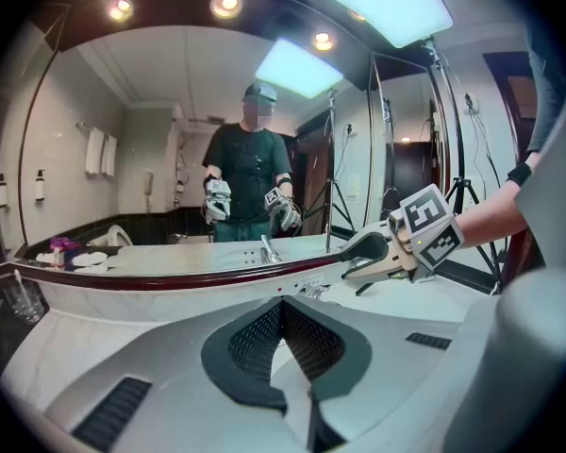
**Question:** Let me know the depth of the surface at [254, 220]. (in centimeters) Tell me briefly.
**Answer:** Looking through the camera, the surface at [254, 220] is about 92.8 cm away.

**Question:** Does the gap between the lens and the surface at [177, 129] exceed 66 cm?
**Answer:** Yes

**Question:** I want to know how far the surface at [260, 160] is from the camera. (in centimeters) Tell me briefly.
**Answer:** In this image, the depth of the surface at [260, 160] is roughly 82.6 cm.

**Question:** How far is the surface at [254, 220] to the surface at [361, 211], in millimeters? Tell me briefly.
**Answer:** From the surface at [254, 220] to the surface at [361, 211] it is 743 mm.

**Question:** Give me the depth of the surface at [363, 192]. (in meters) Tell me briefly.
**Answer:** From the viewpoint of this photo, the surface at [363, 192] is 0.897 m away.

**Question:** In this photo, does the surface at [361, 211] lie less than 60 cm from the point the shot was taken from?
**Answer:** No

